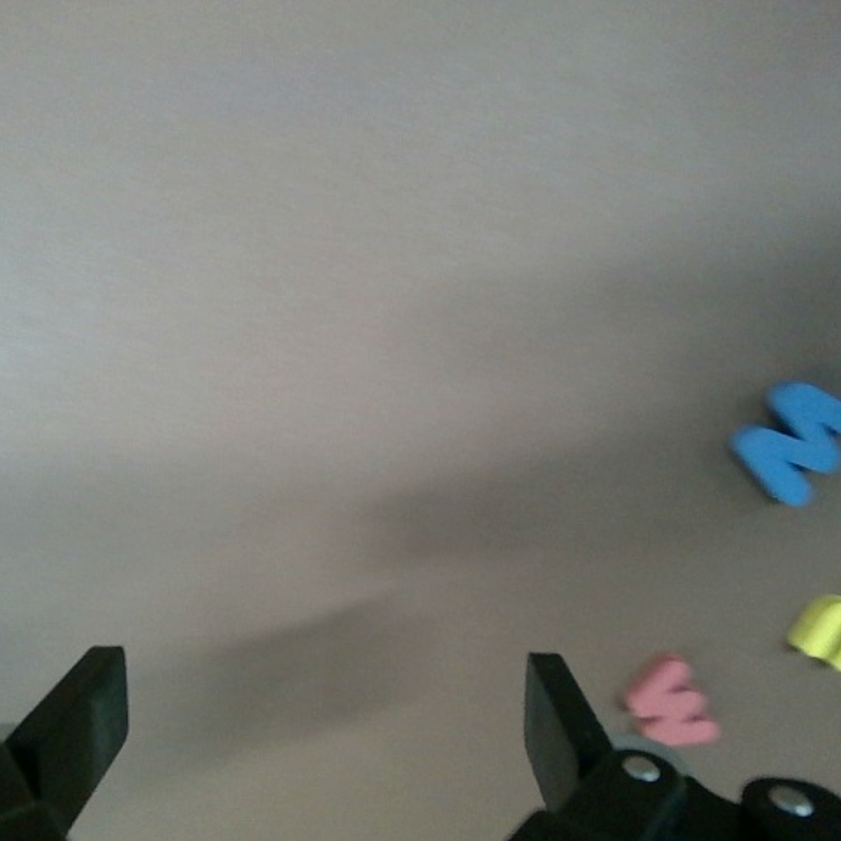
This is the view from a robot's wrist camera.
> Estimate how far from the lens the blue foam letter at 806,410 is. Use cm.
I'd estimate 22.9 cm.
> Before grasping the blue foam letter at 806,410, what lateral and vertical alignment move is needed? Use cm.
Roughly 15.9 cm right and 6.2 cm up.
